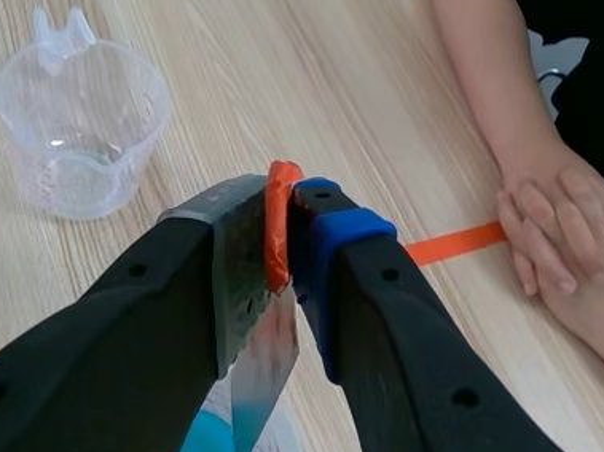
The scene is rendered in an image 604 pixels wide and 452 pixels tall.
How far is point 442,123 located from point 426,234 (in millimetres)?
135

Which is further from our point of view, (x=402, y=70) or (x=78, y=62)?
(x=402, y=70)

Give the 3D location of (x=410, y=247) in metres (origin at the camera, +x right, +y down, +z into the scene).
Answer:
(0.087, 0.017, 0.498)

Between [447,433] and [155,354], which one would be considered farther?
[155,354]

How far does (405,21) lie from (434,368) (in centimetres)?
63.3

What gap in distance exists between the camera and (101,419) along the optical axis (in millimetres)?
76

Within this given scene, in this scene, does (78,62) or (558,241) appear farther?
(558,241)

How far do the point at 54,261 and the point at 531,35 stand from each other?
0.533 m

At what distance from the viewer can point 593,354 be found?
0.507 metres

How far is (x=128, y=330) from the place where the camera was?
8.0 cm

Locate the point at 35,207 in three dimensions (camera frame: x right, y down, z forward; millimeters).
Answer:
(-170, -12, 409)

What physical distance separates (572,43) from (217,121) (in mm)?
567

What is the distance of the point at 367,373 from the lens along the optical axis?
0.088 metres

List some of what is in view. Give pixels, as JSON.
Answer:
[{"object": "metal sheet", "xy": [262, 352]}]

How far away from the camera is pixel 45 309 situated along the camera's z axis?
37.9 cm

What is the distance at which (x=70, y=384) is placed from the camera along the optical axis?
0.069 meters

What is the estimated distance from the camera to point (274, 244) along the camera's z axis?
0.120 m

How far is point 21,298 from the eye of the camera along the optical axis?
37.8cm
